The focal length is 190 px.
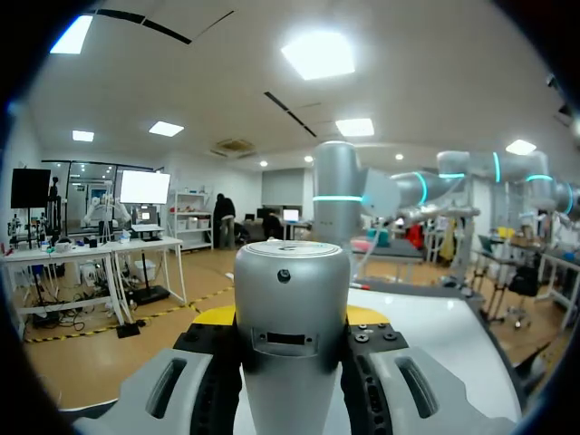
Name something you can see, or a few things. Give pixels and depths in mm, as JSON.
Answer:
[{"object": "probe", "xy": [292, 299], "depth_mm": 68}]

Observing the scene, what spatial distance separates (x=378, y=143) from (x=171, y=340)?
445.0 centimetres

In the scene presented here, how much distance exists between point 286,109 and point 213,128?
151.9 centimetres

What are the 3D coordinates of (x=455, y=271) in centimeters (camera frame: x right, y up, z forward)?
(194.1, -57.1, 166.0)

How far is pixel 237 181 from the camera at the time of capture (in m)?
5.743

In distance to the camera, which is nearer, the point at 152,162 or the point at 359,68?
the point at 359,68

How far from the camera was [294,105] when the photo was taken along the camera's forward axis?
2442 millimetres

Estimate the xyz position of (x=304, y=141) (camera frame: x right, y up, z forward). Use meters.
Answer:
(0.227, 1.771, 3.868)

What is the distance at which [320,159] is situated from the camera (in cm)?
35.4

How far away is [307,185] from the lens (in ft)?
18.569

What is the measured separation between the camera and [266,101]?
2.331 metres

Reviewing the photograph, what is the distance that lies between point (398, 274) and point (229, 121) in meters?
3.639

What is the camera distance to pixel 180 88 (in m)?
1.703

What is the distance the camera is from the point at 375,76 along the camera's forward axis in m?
1.560

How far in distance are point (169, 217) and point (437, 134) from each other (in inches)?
239.67

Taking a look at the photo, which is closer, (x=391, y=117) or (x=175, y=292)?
(x=175, y=292)

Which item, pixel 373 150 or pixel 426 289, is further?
pixel 373 150

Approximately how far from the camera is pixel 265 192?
20.250 ft
